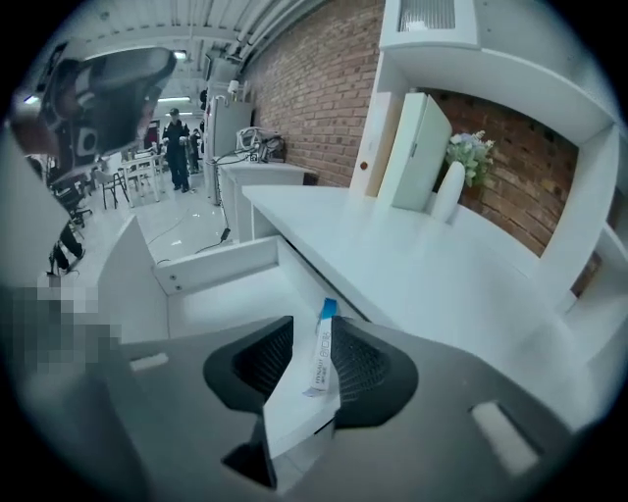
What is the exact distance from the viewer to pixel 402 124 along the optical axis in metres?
0.293

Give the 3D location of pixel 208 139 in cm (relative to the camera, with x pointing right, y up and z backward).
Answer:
(-152.8, 154.8, -162.1)

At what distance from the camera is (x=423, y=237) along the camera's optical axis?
24.3 centimetres

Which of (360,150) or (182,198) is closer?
(360,150)

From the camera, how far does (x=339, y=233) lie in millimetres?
187

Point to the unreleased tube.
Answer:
(316, 377)

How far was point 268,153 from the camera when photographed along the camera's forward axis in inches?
41.30

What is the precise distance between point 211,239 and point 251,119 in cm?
186.8

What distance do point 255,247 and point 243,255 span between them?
33mm

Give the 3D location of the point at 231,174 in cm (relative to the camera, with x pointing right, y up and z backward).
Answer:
(-47.0, 41.0, -73.8)

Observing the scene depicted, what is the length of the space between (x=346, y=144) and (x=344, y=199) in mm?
694

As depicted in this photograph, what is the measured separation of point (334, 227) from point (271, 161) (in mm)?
1340

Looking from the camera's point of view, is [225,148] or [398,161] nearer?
[398,161]

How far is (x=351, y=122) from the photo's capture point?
2.371ft

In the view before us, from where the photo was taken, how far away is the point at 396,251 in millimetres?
176

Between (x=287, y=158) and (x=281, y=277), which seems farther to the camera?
(x=287, y=158)

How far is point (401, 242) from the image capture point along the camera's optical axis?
20.3 centimetres

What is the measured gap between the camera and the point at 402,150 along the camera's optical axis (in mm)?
318
